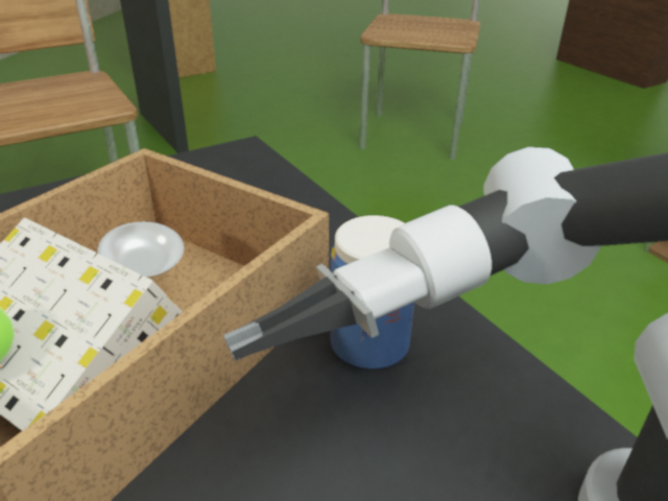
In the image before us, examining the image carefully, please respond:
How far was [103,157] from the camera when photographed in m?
2.434

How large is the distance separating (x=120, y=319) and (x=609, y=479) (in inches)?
17.22

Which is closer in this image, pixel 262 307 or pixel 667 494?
pixel 667 494

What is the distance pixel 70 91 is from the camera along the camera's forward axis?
1749 mm

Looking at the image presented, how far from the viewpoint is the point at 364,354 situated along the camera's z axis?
62.1cm

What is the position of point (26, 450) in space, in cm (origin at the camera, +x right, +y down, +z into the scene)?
(-21.3, 13.8, 41.3)

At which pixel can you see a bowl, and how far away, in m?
[143, 248], 0.684 m

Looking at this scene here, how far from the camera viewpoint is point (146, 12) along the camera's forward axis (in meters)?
2.254

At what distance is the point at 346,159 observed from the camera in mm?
2448

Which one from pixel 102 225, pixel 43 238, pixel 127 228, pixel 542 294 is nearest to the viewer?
pixel 43 238

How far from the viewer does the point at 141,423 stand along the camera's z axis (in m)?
0.510

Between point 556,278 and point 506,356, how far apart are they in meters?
0.199

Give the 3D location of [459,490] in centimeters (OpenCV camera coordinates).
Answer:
(11.0, 20.9, 52.1)

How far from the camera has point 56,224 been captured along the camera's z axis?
2.342 ft

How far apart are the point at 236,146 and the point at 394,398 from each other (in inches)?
25.39

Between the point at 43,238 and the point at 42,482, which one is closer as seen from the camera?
the point at 42,482

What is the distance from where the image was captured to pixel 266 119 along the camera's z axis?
2.785 meters

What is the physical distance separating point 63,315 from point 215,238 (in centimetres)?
27.0

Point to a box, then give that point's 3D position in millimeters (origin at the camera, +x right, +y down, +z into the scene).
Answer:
(67, 318), at (-244, 63, 546)
